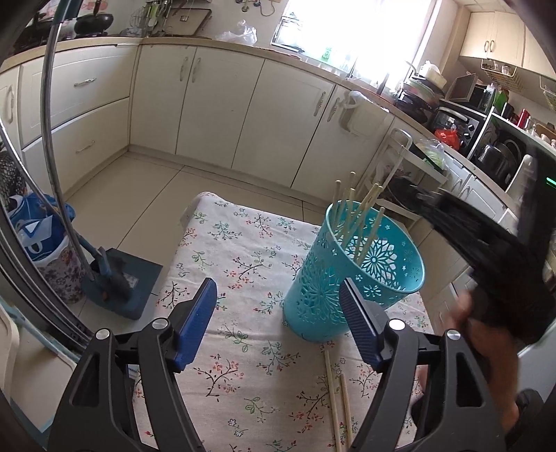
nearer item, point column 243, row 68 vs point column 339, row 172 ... point column 243, row 68
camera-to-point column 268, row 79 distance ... 34.6 in
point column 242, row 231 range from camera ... 14.6 in
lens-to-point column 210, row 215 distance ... 14.5 in
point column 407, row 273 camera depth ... 8.7 in
